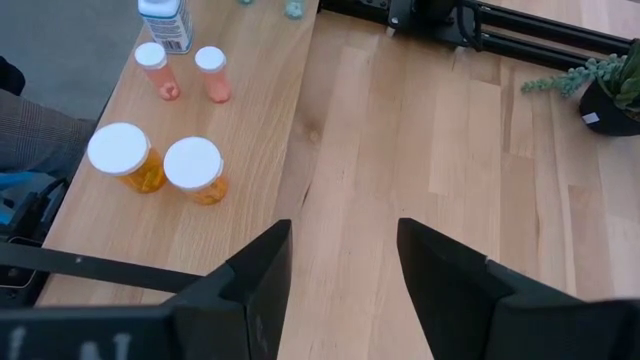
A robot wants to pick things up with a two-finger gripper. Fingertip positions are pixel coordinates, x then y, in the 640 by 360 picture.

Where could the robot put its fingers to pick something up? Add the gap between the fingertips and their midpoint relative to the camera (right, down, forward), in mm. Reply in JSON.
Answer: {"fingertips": [[101, 189], [163, 136]], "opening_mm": 65, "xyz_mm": [-161, -12, 275]}

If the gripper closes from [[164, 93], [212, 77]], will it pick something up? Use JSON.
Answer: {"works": false, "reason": "slips"}

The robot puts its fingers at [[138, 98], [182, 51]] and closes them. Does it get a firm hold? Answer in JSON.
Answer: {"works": true}

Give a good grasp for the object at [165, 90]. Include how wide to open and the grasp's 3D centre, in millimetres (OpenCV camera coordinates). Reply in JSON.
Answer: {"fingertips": [[137, 83], [183, 65]], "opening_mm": 48, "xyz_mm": [-161, -102, 322]}

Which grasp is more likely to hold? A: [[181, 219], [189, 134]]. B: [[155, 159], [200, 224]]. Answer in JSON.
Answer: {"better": "A", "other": "blocked"}

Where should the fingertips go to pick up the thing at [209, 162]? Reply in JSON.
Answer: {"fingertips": [[195, 134], [198, 220]]}

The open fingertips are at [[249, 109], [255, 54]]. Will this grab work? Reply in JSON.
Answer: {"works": false, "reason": "misses"}

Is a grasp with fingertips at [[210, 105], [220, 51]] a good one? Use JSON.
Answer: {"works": true}

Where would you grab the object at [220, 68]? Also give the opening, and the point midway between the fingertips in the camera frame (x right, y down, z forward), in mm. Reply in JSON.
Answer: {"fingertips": [[192, 82], [239, 72]], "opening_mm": 48, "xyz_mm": [-107, -100, 328]}

